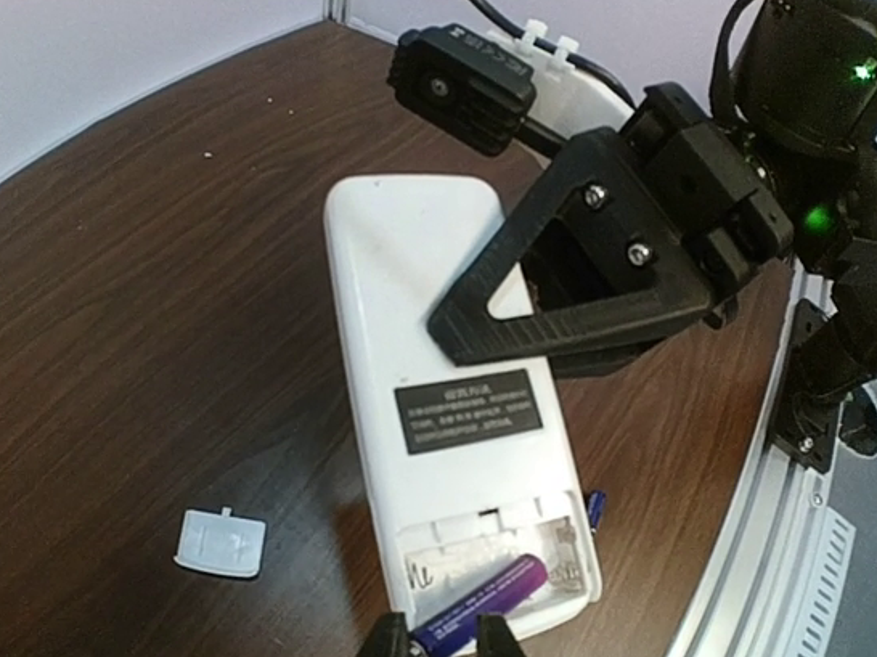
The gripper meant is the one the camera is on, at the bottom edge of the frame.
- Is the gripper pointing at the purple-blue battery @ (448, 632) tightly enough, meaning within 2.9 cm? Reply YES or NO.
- YES.
